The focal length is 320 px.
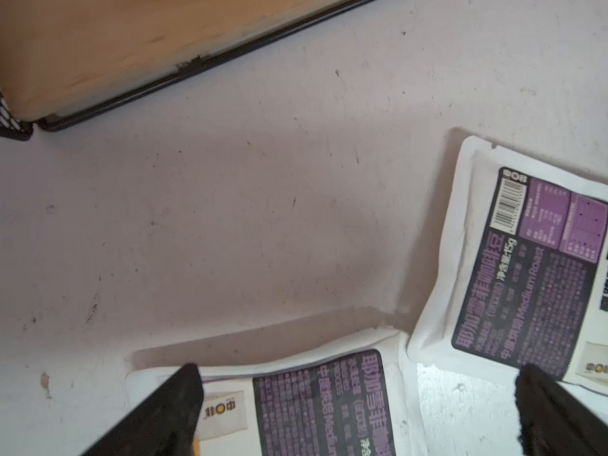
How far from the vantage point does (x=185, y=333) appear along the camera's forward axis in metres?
0.158

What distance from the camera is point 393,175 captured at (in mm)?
142

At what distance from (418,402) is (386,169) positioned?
3.89 inches

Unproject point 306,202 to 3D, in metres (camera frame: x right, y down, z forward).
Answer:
(0.002, -0.011, 0.148)

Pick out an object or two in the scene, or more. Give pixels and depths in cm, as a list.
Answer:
- shelf (118, 6): 13.4 cm
- white table (243, 196): 15.0 cm

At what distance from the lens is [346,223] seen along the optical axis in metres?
0.147

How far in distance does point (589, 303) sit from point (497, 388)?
58mm

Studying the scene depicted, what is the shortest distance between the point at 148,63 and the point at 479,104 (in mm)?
142

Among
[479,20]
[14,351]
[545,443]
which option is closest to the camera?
[545,443]

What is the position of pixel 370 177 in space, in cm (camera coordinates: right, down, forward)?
(3.1, -2.2, 14.4)

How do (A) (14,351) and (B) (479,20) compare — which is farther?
(A) (14,351)

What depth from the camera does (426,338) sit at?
0.147 m

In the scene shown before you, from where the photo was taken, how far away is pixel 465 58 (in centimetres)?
13.5

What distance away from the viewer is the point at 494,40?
0.133 meters

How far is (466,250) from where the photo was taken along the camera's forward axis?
139 millimetres

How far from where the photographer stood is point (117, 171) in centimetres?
15.5

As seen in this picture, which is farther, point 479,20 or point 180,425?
point 479,20

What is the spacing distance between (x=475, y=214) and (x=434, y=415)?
0.091 metres
